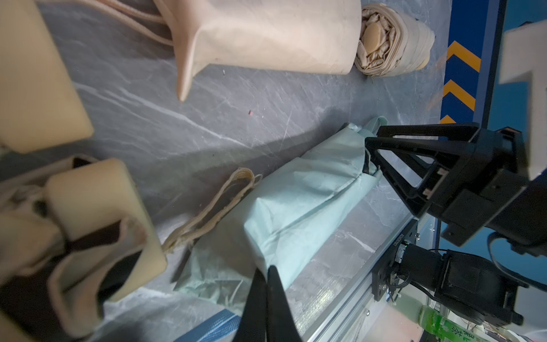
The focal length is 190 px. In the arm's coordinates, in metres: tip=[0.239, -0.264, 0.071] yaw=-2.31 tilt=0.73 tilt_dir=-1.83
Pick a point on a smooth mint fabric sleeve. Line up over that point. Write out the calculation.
Smooth mint fabric sleeve: at (282, 222)
Going straight down, the gripper lands at: (218, 231)
Gap right in the image ≈ 0.021 m
Gap up in the image ≈ 0.017 m
Image right, in the arm's axes = (cos(yaw), sin(yaw)) = (cos(-2.31), sin(-2.31)) = (-0.674, -0.739)
Image up, in the arm's axes = (-sin(yaw), cos(yaw)) = (0.739, -0.674)
Move = gap right × image right + gap up × image up = 0.021 × (-0.674, -0.739) + 0.017 × (0.739, -0.674) = (-0.002, -0.027) m
New position = tip + move = (0.239, -0.264) + (-0.002, -0.027) = (0.237, -0.291) m
Length of the move = √((-0.002)² + (-0.027)²) = 0.027 m
Already lined up (within 0.02 m)? 0.027 ≥ 0.02, so no
